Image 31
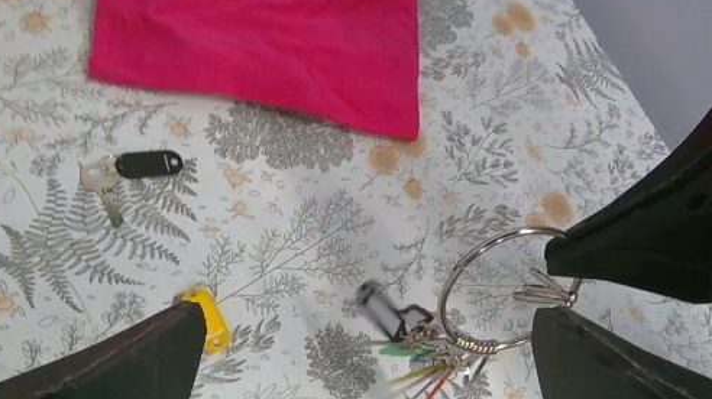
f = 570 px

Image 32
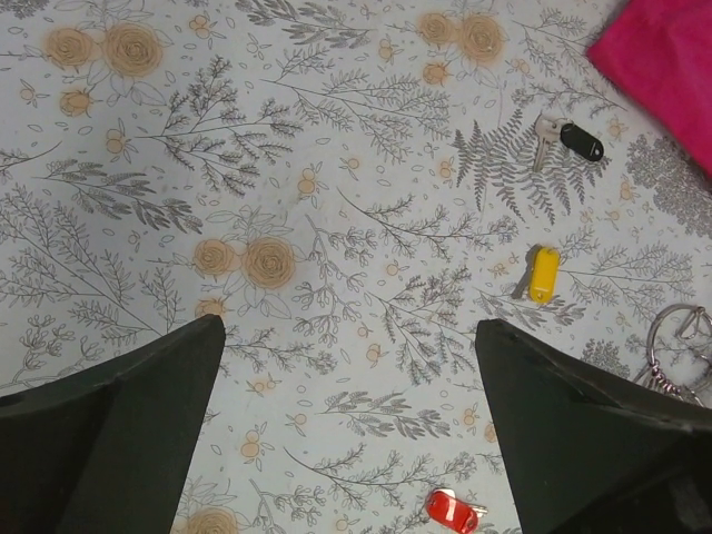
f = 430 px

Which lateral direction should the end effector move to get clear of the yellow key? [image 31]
Right.
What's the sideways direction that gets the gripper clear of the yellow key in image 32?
Left.
